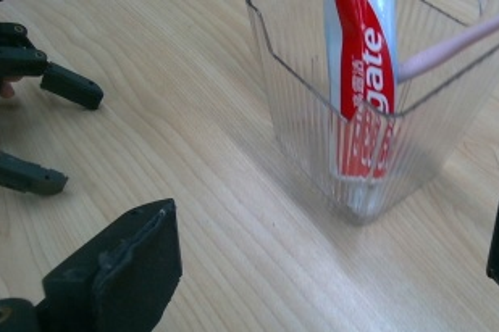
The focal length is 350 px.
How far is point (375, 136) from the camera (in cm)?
14.8
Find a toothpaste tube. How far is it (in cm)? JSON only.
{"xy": [359, 20], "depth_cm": 17.7}
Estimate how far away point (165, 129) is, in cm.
27.6
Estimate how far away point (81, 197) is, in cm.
24.5
